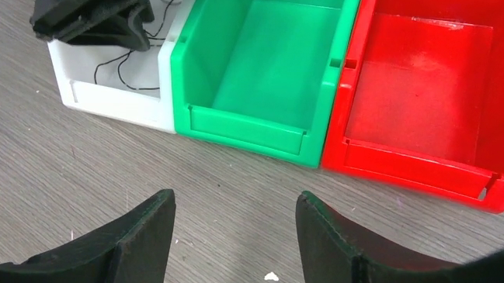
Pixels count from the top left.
### Lateral offset, tool tip to the red bin near <448, 117>?
[1] 17.1 cm to the left
[2] 17.1 cm to the right
[2]

### Compute the distance along the gripper's forward axis from the finger tips to the red bin near <448, 117>.
[1] 11.4 cm
[2] 21.2 cm
[1]

